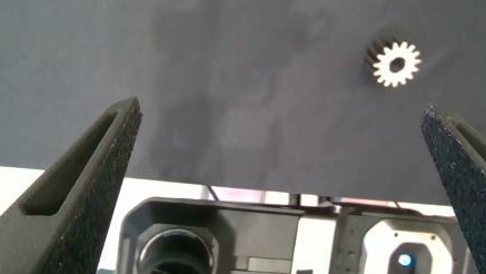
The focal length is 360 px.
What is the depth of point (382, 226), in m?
0.529
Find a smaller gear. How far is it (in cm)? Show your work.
Pixel: (393, 61)
Opposite edges: (390, 42), (398, 84)
Apparent size = √((398 - 390)² + (84 - 42)²) = 43 px
Actual size ≈ 4.0 cm
Distance from the camera = focal length · actual size / apparent size = 360 · 4.0 / 43 = 33.5 cm
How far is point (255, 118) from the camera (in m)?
0.365
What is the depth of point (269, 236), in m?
0.483
